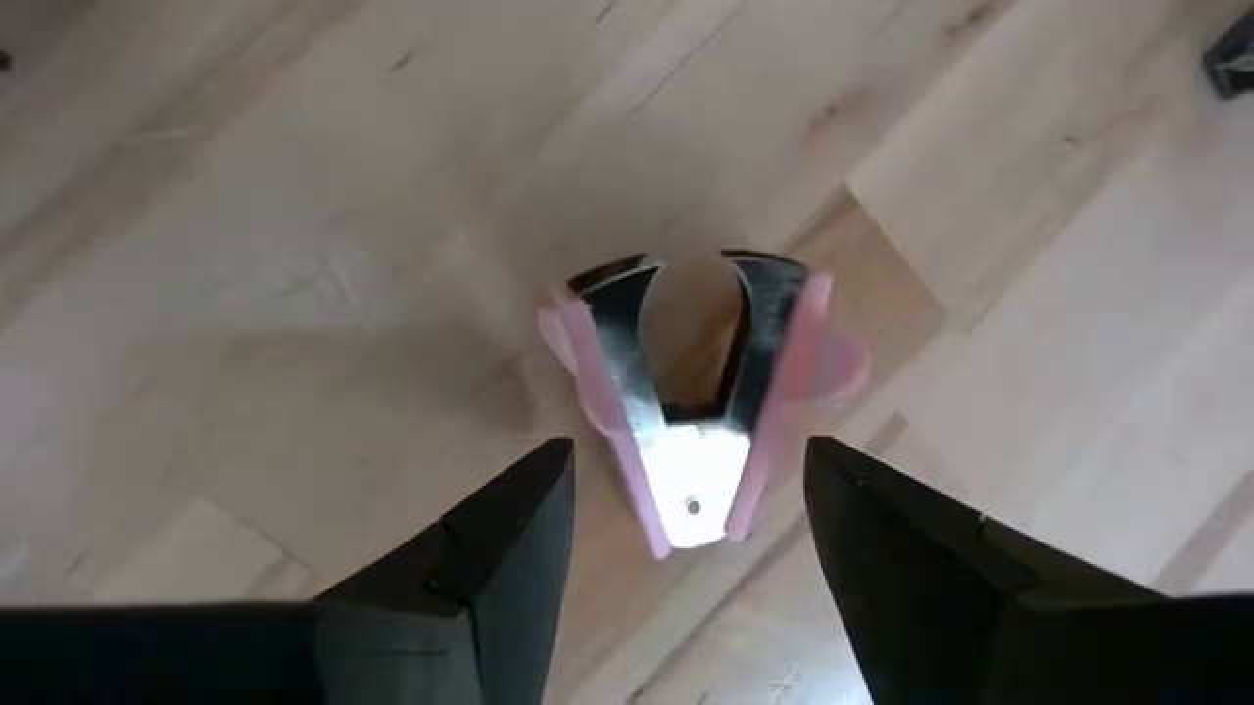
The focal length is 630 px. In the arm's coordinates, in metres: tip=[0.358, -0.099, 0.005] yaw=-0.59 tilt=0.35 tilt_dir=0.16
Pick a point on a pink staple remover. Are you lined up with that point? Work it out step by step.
Pink staple remover: pixel (694, 470)
Where the gripper would land: (691, 453)
Offset right in the image ≈ 0.001 m
Offset up in the image ≈ -0.004 m
Image right, in the arm's axes = (cos(yaw), sin(yaw)) = (cos(-0.59), sin(-0.59)) = (0.831, -0.556)
Image up, in the arm's axes = (-sin(yaw), cos(yaw)) = (0.556, 0.831)
Move = offset right * image right + offset up * image up = 0.001 * (0.831, -0.556) + (-0.004) * (0.556, 0.831) = (-0.001, -0.004) m
Goal = tip + move = (0.358, -0.099) + (-0.001, -0.004) = (0.357, -0.103) m
Distance to move = sqrt((-0.001)^2 + (-0.004)^2) = 0.004 m
Lined up (within 0.02 m)? 0.004 < 0.02, so yes
